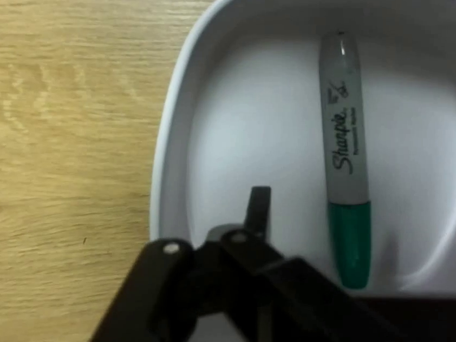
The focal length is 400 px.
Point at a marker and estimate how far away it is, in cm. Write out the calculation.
Location: (344, 136)
Endpoints: (324, 162), (366, 159)
Size in the image = √((366 − 324)² + (162 − 159)²) = 42 px
True size ≈ 2.3 cm
Distance = focal length × true size / size in the image = 400 × 2.3 / 42 = 21.9 cm
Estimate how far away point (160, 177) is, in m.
0.152
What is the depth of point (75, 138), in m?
0.204
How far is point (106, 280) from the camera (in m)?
0.224
